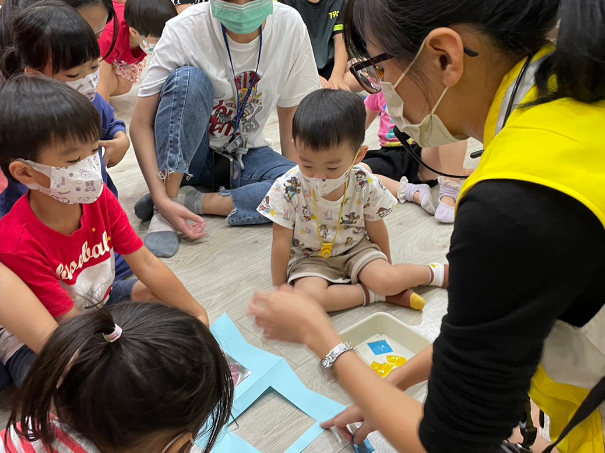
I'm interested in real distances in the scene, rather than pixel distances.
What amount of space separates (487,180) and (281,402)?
89cm

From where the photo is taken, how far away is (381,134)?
7.97 ft

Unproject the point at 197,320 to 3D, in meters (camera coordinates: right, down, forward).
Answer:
(-0.15, 0.13, 0.86)

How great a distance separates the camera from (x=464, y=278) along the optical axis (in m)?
0.66

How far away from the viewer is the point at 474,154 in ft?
4.06

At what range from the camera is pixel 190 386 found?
0.82 m

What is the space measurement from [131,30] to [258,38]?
89 cm

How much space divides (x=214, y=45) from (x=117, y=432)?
1467mm

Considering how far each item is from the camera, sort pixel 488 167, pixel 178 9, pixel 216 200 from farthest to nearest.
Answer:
pixel 178 9 → pixel 216 200 → pixel 488 167

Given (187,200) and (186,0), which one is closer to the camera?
(187,200)

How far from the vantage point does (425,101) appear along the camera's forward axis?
81 centimetres

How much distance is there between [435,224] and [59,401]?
5.14 ft

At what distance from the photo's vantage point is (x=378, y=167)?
232 centimetres

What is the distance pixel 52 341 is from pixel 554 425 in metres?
0.65

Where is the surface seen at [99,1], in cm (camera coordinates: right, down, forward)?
(-63, -70, 186)

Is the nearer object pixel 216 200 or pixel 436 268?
pixel 436 268

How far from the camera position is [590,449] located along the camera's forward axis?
29.2 inches

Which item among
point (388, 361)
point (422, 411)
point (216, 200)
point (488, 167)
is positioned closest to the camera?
point (488, 167)

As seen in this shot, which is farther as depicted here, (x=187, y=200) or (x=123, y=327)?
(x=187, y=200)

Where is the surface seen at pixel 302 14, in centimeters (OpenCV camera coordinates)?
(0, -100, 288)

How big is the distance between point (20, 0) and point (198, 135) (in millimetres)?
656

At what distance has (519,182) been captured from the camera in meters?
0.61

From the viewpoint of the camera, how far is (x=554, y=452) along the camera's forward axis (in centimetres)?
108
